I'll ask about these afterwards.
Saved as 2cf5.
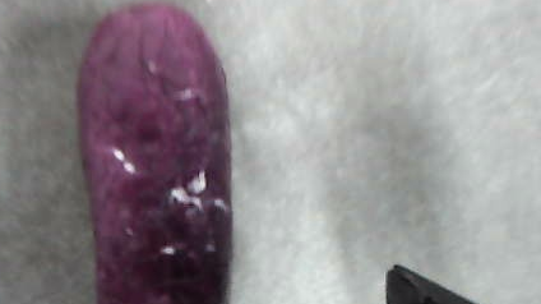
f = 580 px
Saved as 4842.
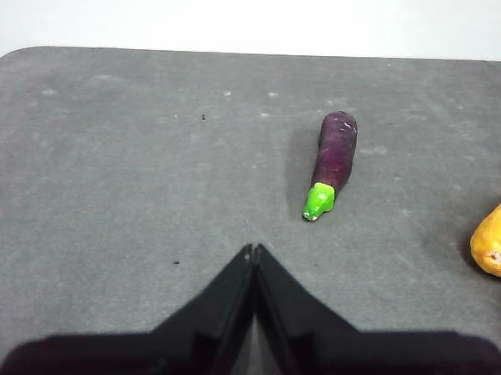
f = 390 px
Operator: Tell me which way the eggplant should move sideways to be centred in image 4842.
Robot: left
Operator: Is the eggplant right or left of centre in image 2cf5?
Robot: left
